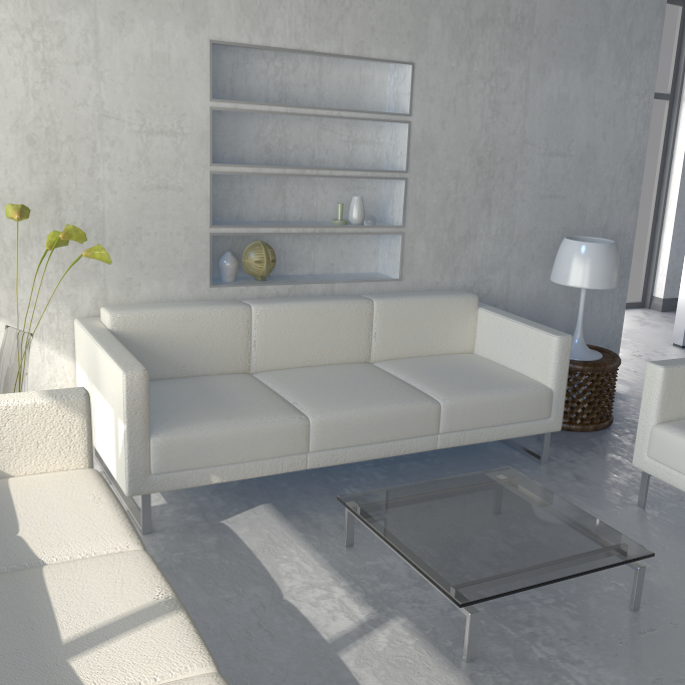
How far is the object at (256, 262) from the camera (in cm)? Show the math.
Edges: (269, 245), (248, 274)
True size ≈ 16.0 cm
Size in the image = sqrt((269 - 248)^2 + (274 - 245)^2) = 36 px
Focal length ≈ 890 px
Distance from the camera = focal length * true size / size in the image = 890 * 16.0 / 36 = 395.6 cm
